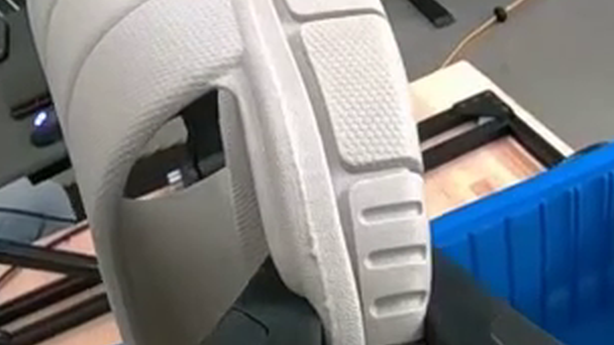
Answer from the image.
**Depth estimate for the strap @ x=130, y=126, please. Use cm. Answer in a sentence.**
Relative to the camera, the strap @ x=130, y=126 sits at a depth of 9.4 cm.

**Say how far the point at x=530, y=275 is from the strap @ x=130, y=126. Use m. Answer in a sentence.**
The 3D distance between the point at x=530, y=275 and the strap @ x=130, y=126 comes to 0.543 m.

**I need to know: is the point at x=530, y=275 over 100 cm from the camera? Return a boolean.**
False

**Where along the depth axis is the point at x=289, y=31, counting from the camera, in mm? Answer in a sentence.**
Along the camera's viewing axis, the point at x=289, y=31 is 85 mm out.

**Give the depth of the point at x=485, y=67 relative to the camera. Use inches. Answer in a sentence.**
The point at x=485, y=67 has a depth from the camera of 95.1 in.

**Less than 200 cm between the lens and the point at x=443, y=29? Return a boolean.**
False

